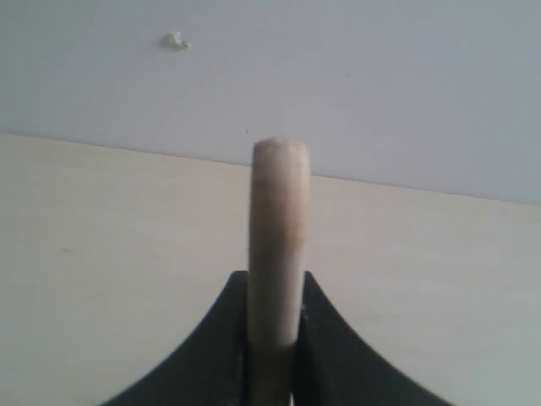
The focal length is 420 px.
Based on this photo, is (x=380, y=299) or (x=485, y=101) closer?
(x=380, y=299)

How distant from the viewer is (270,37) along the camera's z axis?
1.294 feet

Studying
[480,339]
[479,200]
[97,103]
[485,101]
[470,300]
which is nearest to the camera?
[480,339]

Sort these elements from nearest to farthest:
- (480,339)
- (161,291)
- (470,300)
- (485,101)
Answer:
(161,291), (480,339), (470,300), (485,101)

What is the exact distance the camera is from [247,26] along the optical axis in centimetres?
38.7

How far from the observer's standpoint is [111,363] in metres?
0.252

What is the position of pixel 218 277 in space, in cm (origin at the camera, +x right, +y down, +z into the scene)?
(-4.0, 7.0, 32.5)

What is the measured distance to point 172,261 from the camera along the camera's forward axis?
1.077 feet

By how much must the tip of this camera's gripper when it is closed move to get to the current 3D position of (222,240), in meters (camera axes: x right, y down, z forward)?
(-0.040, 0.014, 0.240)

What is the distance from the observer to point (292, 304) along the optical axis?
8.2 cm

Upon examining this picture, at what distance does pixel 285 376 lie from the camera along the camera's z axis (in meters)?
0.088

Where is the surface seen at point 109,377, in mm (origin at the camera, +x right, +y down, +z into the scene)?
(-93, 111, 245)

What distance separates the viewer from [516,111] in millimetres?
466

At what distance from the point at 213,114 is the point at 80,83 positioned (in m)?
0.128

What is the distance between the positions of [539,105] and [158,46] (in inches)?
16.16

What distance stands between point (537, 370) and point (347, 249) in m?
0.169

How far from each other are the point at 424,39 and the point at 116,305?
0.362 m

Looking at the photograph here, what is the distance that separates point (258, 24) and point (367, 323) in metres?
0.276

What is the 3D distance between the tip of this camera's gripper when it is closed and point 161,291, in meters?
0.204

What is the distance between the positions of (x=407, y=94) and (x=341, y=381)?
1.372ft

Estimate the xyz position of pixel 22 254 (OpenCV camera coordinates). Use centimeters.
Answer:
(-17.8, 4.8, 30.4)

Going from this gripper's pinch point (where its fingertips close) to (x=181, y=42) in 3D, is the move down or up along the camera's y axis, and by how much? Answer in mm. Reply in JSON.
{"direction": "up", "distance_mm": 166}

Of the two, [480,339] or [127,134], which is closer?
[480,339]

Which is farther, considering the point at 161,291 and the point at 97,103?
the point at 97,103

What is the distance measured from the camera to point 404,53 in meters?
0.416

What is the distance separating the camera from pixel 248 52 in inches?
15.76

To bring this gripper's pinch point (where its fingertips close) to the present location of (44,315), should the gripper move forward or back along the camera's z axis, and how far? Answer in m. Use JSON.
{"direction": "forward", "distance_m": 0.148}
